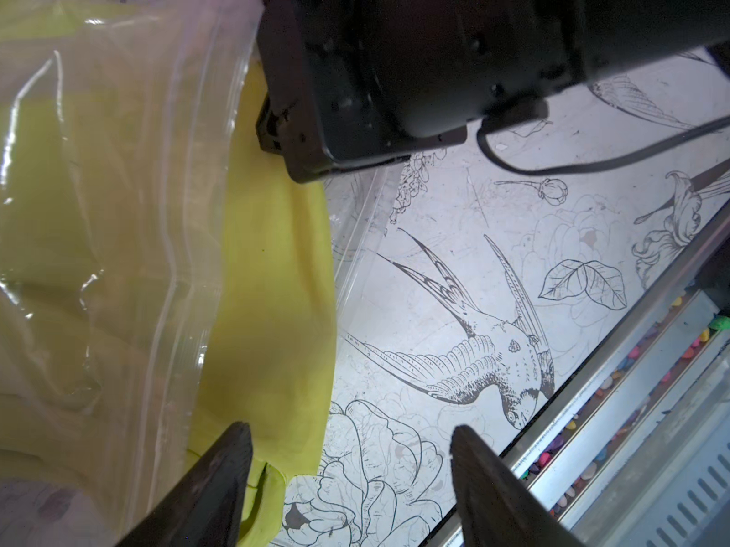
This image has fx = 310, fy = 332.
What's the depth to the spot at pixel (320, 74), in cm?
Estimated at 9.1 cm.

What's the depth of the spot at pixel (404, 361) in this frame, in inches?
The depth is 8.5 in.

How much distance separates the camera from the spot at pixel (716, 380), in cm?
Its depth is about 24.0 cm.

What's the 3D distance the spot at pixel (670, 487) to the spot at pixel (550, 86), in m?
Roughly 0.297 m in a straight line.

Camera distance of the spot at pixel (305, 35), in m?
0.087 m.

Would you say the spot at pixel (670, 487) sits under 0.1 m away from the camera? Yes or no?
no

